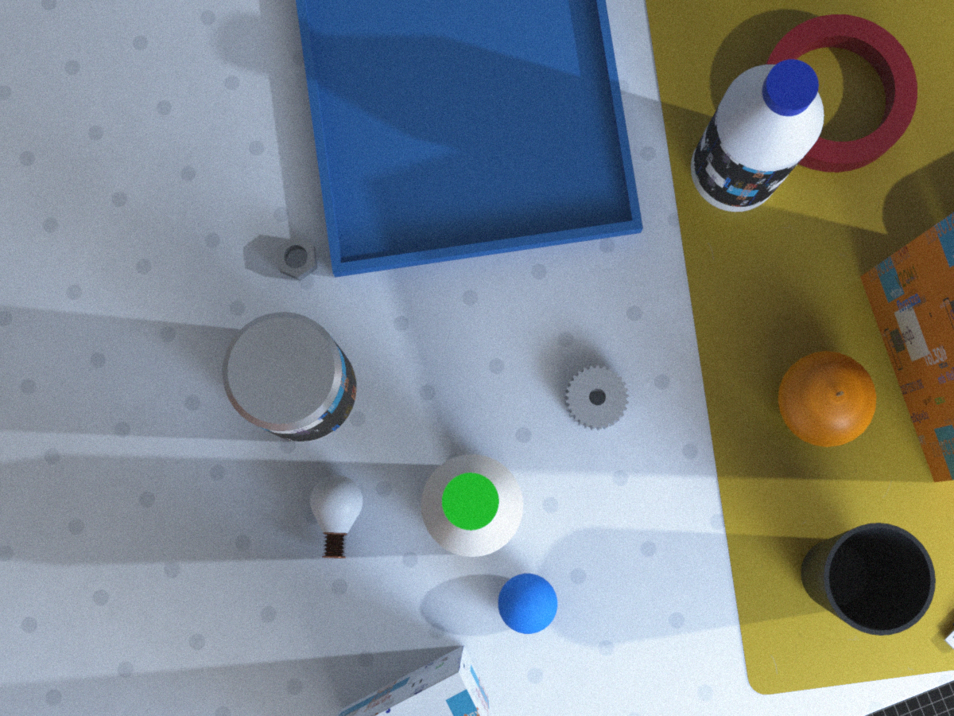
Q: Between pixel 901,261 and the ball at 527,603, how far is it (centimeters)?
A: 32.4
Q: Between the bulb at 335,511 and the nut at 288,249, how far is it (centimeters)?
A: 18.6
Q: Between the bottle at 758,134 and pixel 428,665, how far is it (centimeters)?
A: 40.1
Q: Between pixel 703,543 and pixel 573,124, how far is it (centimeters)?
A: 30.5
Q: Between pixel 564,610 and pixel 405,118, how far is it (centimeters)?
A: 35.9
